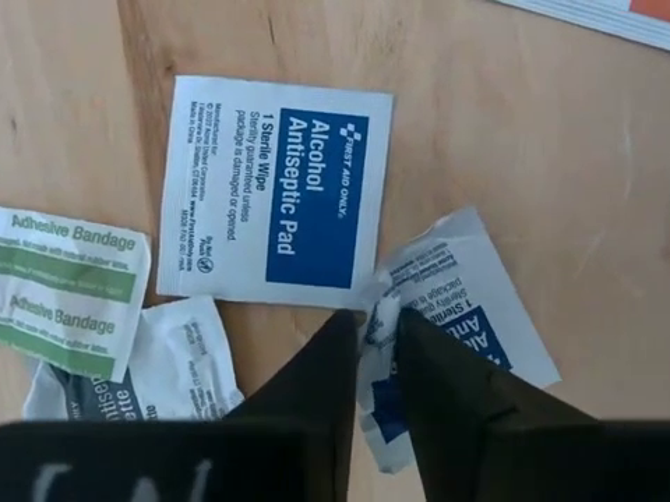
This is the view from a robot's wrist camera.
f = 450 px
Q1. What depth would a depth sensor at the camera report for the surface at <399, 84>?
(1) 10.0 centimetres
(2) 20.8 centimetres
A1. 1

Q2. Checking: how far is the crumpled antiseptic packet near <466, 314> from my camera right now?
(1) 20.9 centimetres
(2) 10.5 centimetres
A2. 2

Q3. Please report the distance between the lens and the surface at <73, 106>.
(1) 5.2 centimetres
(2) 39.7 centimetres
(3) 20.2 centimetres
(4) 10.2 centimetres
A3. 4

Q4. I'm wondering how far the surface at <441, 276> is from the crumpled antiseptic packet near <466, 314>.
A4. 1.1 centimetres

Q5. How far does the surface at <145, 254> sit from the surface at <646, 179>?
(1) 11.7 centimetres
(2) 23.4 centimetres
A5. 1

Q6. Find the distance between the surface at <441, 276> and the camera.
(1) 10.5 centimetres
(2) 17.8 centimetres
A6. 1

